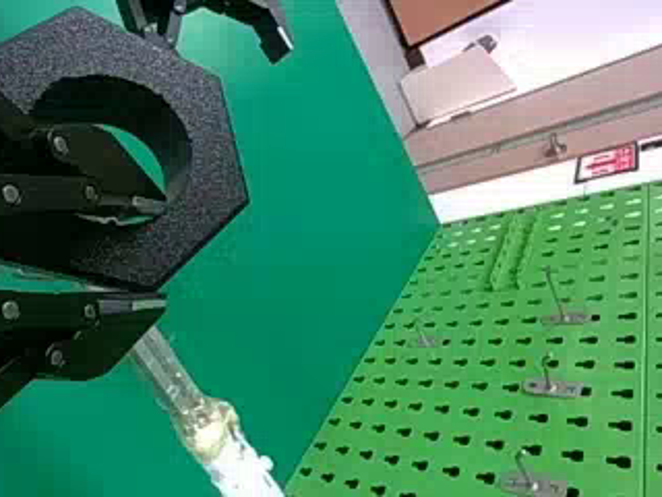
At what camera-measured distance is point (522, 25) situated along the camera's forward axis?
2.606m

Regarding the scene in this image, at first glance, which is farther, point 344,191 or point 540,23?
point 540,23

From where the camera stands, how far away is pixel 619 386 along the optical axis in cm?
58.0

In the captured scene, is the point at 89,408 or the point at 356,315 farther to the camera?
the point at 356,315

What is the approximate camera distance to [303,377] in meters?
0.800

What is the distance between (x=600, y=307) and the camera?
2.328 ft

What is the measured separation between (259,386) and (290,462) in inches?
5.70

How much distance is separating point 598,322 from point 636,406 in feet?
0.549

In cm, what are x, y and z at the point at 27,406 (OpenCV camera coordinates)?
(-34.2, 17.9, 50.9)

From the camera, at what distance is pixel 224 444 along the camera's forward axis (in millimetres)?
328

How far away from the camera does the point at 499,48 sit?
2.737 meters

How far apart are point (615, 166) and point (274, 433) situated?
1.206 metres

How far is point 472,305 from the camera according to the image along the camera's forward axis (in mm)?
878

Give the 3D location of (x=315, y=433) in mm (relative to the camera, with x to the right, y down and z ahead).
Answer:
(-27, 331, 794)

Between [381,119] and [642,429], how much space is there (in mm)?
846

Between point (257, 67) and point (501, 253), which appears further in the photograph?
point (501, 253)

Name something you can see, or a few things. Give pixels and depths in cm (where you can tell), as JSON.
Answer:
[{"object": "stand", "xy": [176, 388], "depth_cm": 31.2}, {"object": "nut", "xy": [212, 156]}]

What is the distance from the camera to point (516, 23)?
103.25 inches
